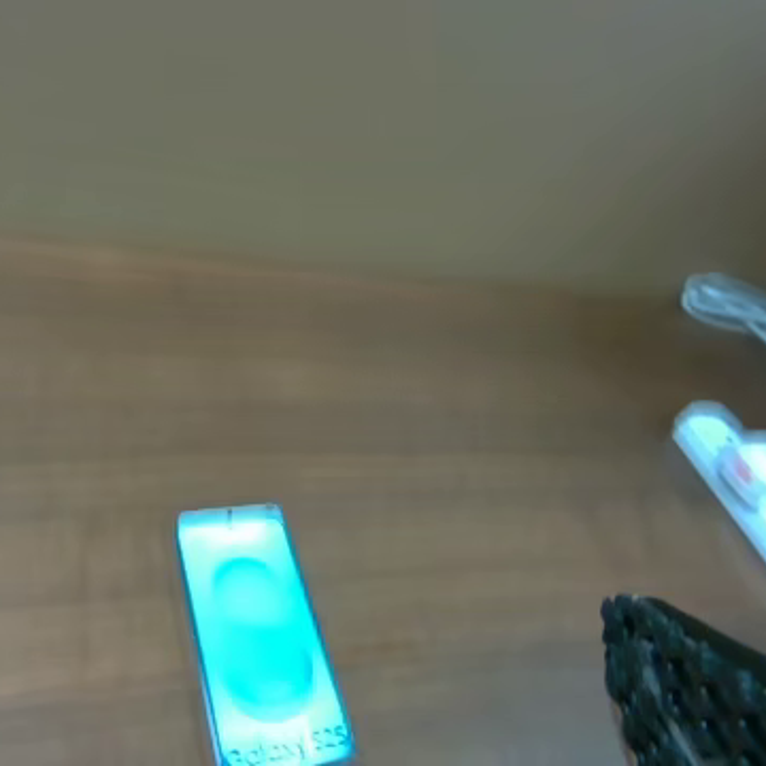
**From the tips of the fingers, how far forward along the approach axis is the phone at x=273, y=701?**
17 cm ahead.

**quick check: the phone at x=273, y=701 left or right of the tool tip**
For the phone at x=273, y=701, it's left.

